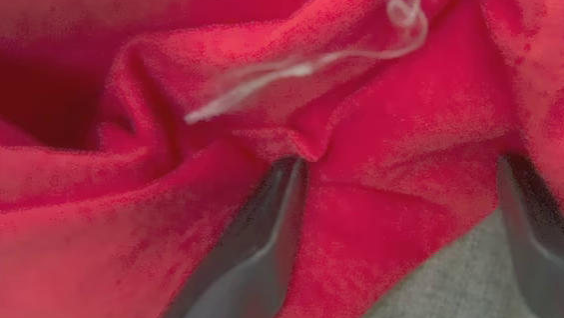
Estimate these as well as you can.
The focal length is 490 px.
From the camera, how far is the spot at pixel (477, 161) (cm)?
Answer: The spot at pixel (477, 161) sits about 9.8 cm away.
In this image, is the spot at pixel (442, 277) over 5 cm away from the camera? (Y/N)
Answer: Y
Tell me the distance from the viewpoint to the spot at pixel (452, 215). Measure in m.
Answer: I'd estimate 0.101 m.
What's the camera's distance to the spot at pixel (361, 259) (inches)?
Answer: 4.0 in, roughly.
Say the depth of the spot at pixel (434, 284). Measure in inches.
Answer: The spot at pixel (434, 284) sits about 4.0 in away.
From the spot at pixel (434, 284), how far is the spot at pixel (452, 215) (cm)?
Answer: About 1.5 cm, straight-line.
